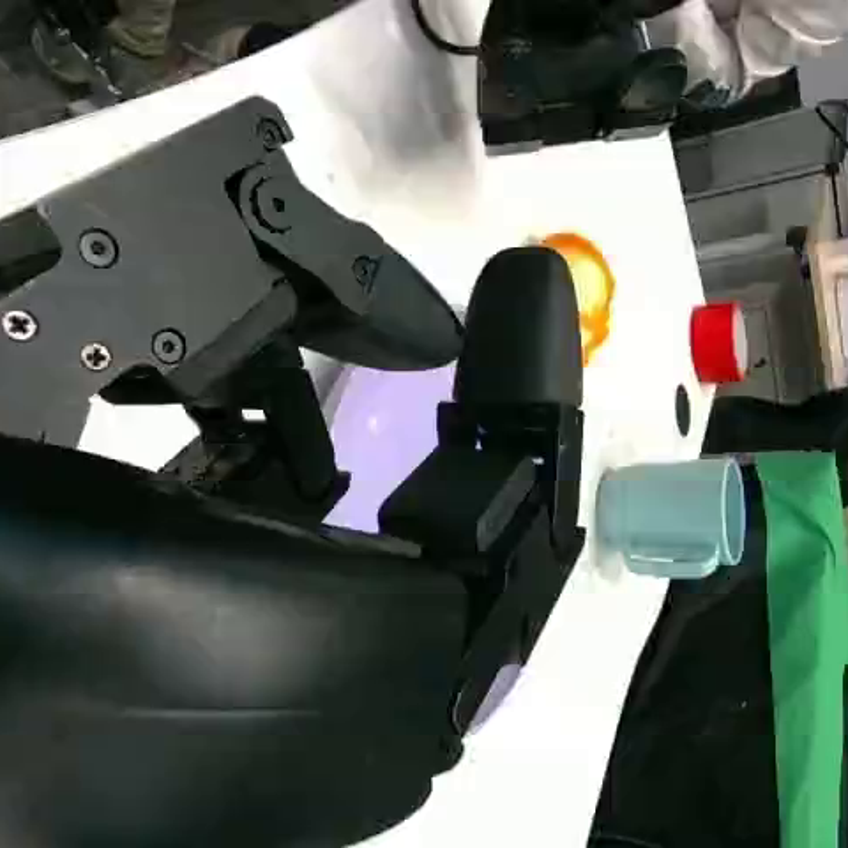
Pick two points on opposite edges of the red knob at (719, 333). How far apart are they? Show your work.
Real size ~ 9.4 cm
Edges: (719, 302), (719, 384)
Apparent size = 384 - 302 = 82 px
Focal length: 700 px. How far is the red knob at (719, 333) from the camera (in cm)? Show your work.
Distance from the camera = focal length * real size / apparent size = 700 * 9.4 / 82 = 80.2 cm
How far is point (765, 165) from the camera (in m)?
1.999
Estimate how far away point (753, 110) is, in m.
1.030
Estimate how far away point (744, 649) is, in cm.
95.7
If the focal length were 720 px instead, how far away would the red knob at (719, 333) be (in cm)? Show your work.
Distance from the camera = focal length * real size / apparent size = 720 * 9.4 / 82 = 82.5 cm
